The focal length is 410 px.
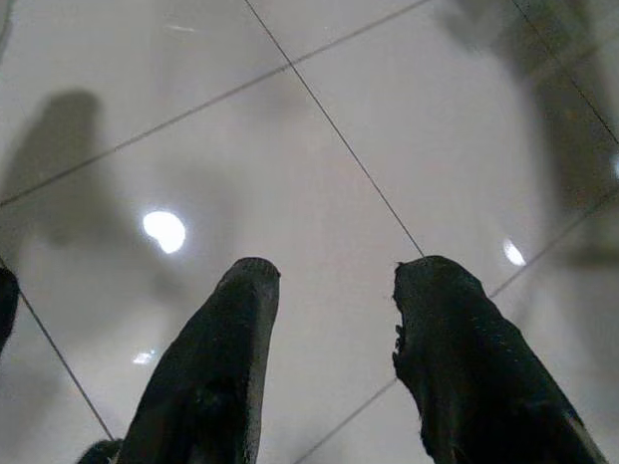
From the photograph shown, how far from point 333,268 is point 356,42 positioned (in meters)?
0.464

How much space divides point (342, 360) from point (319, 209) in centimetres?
26.2

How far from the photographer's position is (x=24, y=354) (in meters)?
0.576

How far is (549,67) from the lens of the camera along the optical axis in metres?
0.927

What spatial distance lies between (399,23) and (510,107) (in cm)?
30.4

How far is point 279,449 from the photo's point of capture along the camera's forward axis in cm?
62.7

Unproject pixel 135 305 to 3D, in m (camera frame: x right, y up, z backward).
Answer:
(-0.266, -0.112, -0.612)

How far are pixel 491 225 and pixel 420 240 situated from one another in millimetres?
176

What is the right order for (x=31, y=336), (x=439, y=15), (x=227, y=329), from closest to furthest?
(x=227, y=329)
(x=31, y=336)
(x=439, y=15)

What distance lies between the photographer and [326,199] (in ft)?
2.387

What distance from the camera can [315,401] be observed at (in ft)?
2.137

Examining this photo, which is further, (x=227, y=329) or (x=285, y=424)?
(x=285, y=424)

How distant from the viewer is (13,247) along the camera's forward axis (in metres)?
0.592

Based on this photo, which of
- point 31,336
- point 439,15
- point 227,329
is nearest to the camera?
point 227,329

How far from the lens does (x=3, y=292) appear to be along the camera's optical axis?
0.562m

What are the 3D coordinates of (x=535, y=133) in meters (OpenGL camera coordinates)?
(0.499, 0.217, -0.891)

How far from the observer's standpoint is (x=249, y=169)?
69.7 centimetres

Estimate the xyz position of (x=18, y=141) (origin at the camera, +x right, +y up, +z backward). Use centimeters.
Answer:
(-44.7, 13.8, -61.3)

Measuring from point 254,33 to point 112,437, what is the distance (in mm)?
718

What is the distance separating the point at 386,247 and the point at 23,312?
588 millimetres

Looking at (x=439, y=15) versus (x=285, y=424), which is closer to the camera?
(x=285, y=424)

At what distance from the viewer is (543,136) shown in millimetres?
896
